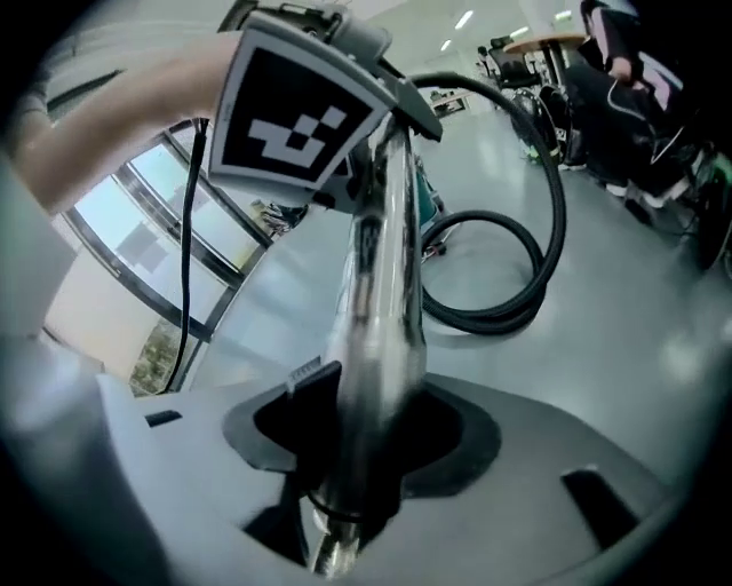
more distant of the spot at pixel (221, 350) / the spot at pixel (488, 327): The spot at pixel (221, 350)
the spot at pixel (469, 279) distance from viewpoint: 0.50 metres
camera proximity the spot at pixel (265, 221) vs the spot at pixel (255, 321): The spot at pixel (255, 321)
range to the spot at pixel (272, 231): 2.66 metres
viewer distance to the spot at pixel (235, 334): 1.26 metres
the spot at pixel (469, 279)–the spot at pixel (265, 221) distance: 2.94 metres
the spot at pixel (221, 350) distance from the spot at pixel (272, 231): 2.06 metres
